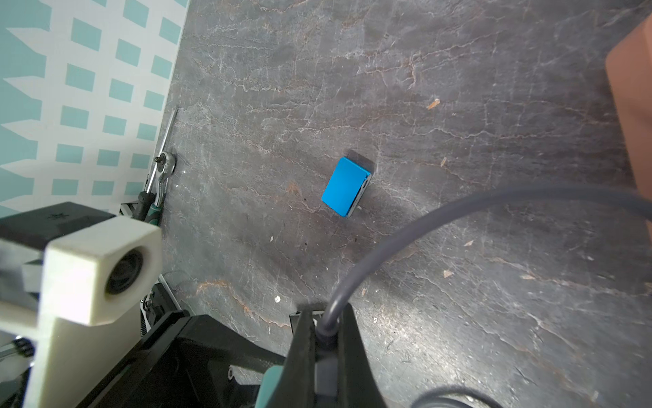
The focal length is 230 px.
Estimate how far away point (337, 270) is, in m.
0.208
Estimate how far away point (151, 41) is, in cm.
40.0
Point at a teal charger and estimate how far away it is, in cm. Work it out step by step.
Position in the image: (349, 179)
Opposite edges: (333, 209), (358, 164)
Size in the image = sqrt((358 - 333)^2 + (209 - 164)^2) = 51 px
True size: about 4.1 cm
Distance = focal length * true size / size in the image = 230 * 4.1 / 51 = 18.5 cm
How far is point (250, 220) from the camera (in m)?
0.269
